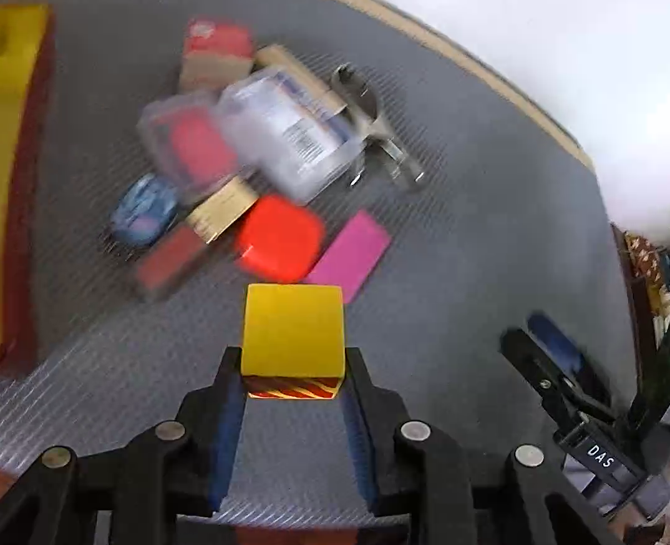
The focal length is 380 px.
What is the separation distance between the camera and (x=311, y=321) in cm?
11.6

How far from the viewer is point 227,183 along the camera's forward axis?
0.707ft

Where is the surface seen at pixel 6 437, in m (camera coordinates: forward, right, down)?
(0.131, -0.167, 0.091)

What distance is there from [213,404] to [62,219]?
17.0 cm

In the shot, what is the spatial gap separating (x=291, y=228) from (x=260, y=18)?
0.248 m

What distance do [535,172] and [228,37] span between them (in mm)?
431

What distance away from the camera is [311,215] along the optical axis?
9.36 inches

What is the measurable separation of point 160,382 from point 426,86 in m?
0.408

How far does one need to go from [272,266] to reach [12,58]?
25.9cm

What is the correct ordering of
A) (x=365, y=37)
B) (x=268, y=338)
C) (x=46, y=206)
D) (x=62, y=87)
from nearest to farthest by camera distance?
(x=268, y=338), (x=46, y=206), (x=62, y=87), (x=365, y=37)

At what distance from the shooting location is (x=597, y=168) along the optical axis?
0.711 m

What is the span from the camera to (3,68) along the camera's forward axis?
0.565 feet

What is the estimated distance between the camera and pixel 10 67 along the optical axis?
0.575 feet

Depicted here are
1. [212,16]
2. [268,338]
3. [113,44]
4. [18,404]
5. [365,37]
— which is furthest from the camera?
[365,37]

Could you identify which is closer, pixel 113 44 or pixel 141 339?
pixel 141 339

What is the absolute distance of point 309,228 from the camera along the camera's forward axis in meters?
0.233

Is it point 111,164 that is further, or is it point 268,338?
point 111,164

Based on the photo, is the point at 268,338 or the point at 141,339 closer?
the point at 268,338

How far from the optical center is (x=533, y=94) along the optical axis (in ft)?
1.892

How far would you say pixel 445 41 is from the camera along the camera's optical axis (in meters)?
0.501

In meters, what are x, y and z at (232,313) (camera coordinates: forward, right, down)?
(0.216, -0.059, 0.024)

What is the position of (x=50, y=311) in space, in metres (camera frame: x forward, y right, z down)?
(0.164, -0.152, 0.023)
